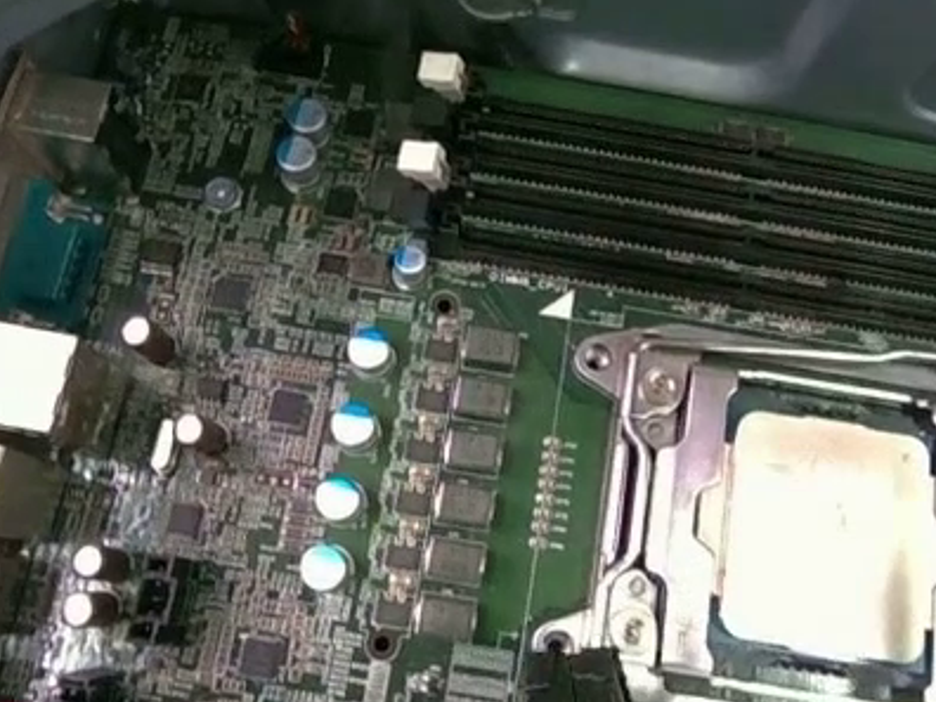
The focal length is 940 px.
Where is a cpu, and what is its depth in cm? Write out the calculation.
Pixel: (828, 533)
Edges: (801, 651), (847, 422)
Size in the image = sqrt((847 - 801)^2 + (651 - 422)^2) = 234 px
True size: about 4.4 cm
Distance = focal length * true size / size in the image = 940 * 4.4 / 234 = 17.7 cm
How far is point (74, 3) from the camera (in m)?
0.151
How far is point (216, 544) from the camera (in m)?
0.177
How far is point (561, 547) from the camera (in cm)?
18.1
